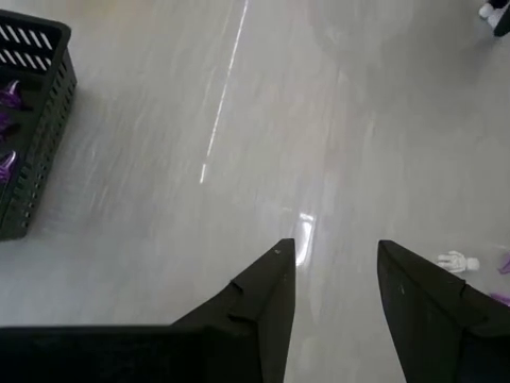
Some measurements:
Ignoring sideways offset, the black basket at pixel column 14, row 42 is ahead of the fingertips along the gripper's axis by 6.5 inches.
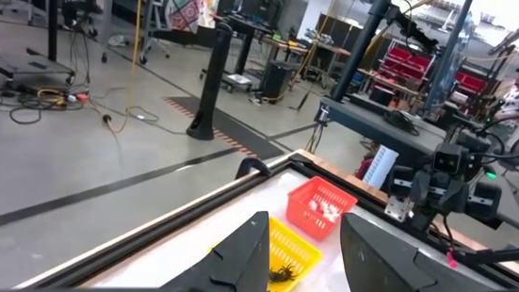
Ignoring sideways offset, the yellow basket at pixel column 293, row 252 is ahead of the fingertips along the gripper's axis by 12.8 inches.
